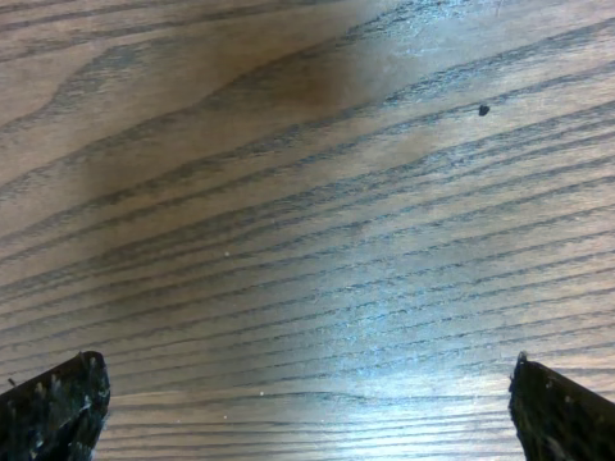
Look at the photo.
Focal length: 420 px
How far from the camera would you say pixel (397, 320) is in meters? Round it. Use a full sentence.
Pixel (397, 320) lies at roughly 0.14 metres from the camera.
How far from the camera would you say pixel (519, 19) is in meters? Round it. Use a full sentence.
Pixel (519, 19) lies at roughly 0.10 metres from the camera.
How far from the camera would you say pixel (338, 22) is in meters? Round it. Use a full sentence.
Pixel (338, 22) lies at roughly 0.11 metres from the camera.
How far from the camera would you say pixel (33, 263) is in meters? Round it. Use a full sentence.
Pixel (33, 263) lies at roughly 0.14 metres from the camera.
